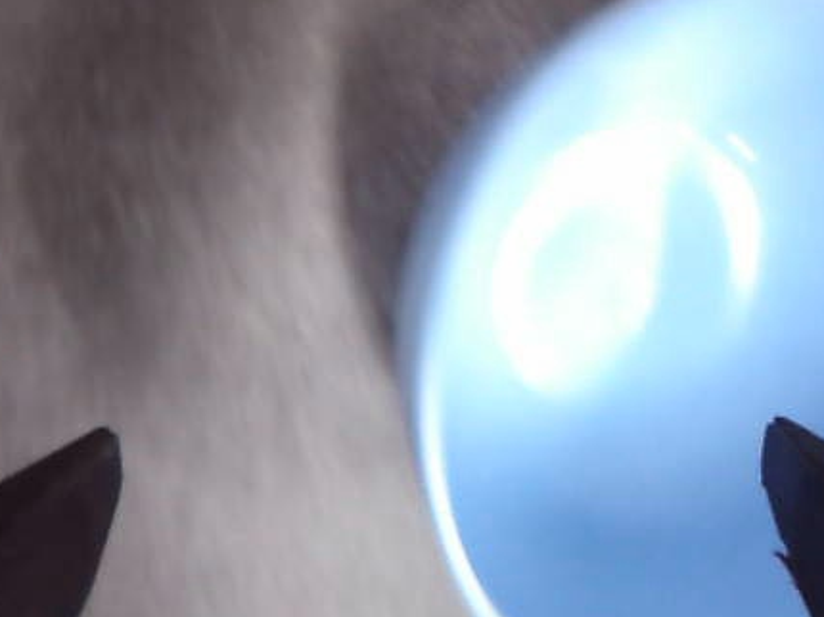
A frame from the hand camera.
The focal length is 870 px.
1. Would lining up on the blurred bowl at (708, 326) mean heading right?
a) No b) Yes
b
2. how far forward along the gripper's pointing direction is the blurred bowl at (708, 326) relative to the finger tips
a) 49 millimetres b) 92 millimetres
b
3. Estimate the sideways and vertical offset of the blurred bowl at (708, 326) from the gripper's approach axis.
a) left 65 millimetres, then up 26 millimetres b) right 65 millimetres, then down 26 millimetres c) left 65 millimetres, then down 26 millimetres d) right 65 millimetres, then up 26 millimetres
b
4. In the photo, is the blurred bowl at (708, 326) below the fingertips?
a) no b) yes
a
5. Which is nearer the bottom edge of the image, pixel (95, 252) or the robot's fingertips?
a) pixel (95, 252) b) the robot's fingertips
b
